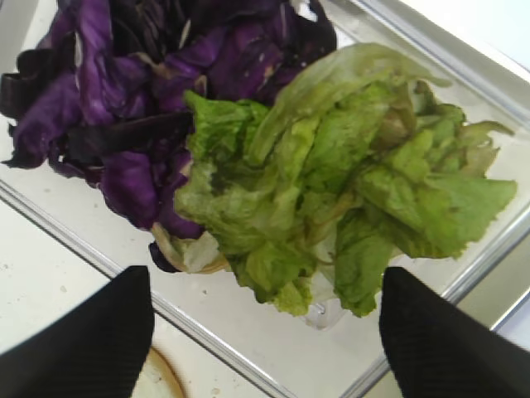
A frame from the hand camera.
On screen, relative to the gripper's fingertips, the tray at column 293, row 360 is lower.
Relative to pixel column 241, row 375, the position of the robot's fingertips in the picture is higher.
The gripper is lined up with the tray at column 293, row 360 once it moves 0.6 in to the right and 3.5 in down.
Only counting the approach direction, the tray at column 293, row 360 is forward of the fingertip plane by 2.6 in.
